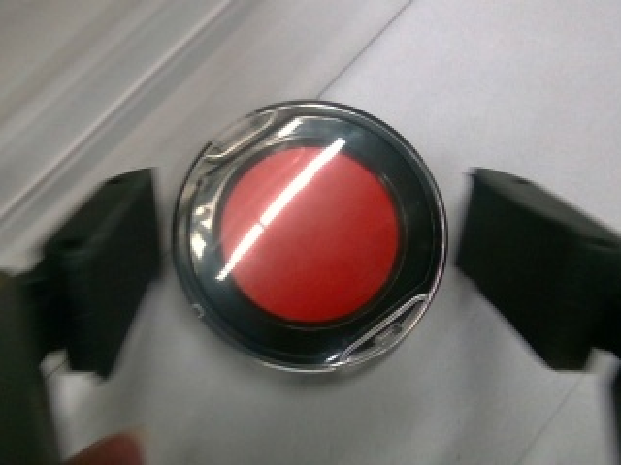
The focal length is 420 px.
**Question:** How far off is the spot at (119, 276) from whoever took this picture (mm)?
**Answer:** It's 73 mm away.

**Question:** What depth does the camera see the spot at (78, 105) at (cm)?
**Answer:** It's 10.4 cm away.

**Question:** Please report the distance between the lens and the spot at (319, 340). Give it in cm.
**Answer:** 9.2 cm.

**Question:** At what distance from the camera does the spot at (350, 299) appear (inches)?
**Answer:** It's about 3.7 in away.

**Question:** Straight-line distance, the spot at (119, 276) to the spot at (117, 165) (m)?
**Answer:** Looks like 0.041 m.

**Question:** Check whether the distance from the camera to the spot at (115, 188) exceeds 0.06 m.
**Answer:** Yes.

